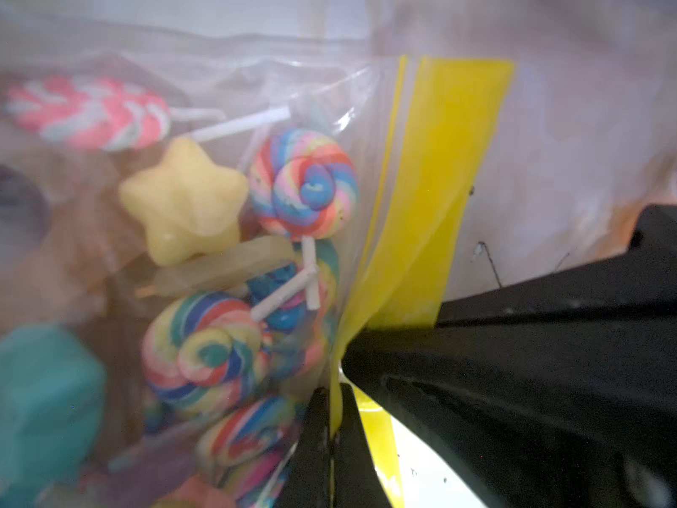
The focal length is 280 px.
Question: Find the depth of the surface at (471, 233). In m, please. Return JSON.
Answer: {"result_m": 0.100}

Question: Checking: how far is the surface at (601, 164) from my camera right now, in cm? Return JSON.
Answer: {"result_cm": 11.1}

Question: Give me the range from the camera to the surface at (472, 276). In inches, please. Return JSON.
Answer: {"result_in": 4.1}

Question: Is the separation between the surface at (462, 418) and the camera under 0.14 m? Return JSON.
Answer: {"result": true}

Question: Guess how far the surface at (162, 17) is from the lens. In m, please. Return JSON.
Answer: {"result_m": 0.059}

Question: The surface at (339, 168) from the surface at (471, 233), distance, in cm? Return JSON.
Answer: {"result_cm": 5.4}

